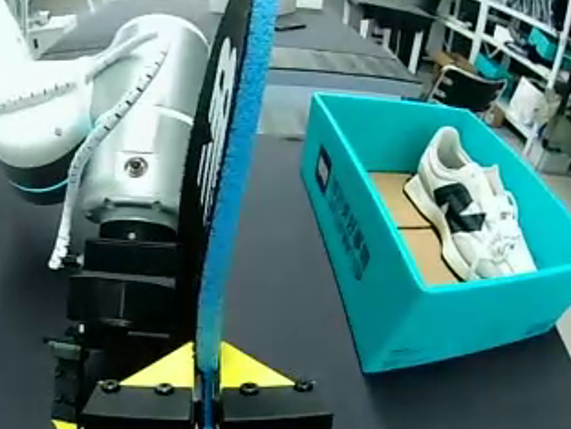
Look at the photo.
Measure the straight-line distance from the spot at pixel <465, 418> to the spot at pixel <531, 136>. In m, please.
3.098 m.
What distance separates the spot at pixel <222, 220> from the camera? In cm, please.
8.5 cm.
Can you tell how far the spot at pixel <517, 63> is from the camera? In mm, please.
2998 mm.
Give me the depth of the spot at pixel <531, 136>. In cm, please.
266.6 cm.
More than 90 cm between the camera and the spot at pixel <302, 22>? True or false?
True.
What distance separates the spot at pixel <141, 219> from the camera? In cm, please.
26.0 cm.
